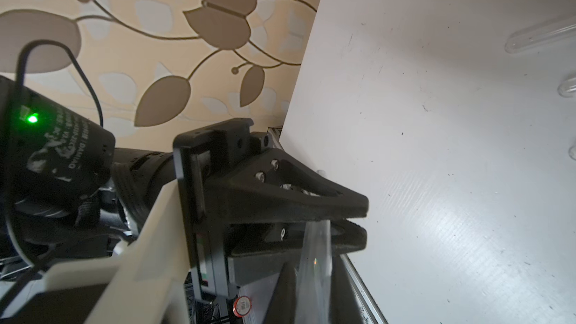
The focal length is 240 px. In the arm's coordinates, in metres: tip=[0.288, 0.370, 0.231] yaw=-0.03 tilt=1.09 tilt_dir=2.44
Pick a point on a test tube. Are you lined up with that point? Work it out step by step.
Test tube: pixel (552, 31)
Spot straight below the gripper: (509, 220)
Gap right in the picture ≈ 0.043 m
Gap up in the picture ≈ 0.150 m
Picture right, in the arm's axes = (cos(yaw), sin(yaw)) = (cos(-0.03), sin(-0.03)) = (1.000, -0.030)
Picture up, in the arm's axes = (-sin(yaw), cos(yaw)) = (0.030, 1.000)
Move = gap right × picture right + gap up × picture up = 0.043 × (1.000, -0.030) + 0.150 × (0.030, 1.000) = (0.047, 0.149) m
New position = tip + move = (0.288, 0.370) + (0.047, 0.149) = (0.335, 0.519) m
Distance to move = √(0.047² + 0.149²) = 0.156 m
Lined up (within 0.02 m)? 0.156 ≥ 0.02, so no
